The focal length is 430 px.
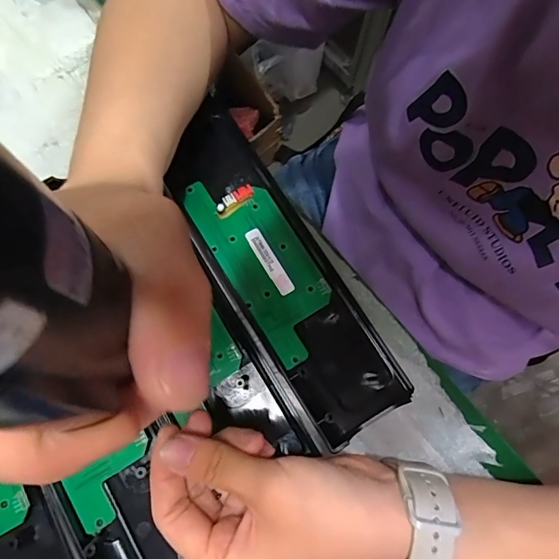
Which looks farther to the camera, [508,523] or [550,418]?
[550,418]

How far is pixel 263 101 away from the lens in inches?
38.75

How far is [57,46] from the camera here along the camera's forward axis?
0.320 metres

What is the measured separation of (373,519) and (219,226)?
190 millimetres

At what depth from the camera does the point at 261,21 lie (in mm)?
284

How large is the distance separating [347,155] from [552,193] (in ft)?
0.755

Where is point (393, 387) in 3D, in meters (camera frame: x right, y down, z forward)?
(0.072, 0.068, 0.273)

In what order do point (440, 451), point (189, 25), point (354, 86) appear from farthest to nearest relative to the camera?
point (354, 86), point (440, 451), point (189, 25)

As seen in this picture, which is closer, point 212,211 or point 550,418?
point 212,211

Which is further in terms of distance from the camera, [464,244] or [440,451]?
[464,244]

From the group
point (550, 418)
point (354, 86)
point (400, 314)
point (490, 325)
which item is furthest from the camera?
point (354, 86)

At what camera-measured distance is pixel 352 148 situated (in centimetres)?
43.9

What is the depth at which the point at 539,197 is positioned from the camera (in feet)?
0.824

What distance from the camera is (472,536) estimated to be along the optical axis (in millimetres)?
200

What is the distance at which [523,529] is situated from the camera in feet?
0.671

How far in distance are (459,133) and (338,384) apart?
0.555 feet

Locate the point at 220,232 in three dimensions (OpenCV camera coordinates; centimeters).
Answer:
(-3.9, -3.1, 28.6)

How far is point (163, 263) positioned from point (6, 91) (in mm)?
305

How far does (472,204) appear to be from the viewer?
0.949 ft

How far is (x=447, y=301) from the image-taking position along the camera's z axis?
37.6 cm

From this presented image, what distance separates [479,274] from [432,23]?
165 mm

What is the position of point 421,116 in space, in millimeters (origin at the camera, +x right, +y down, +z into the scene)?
(89, -102, 269)

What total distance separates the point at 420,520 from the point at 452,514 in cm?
1.7
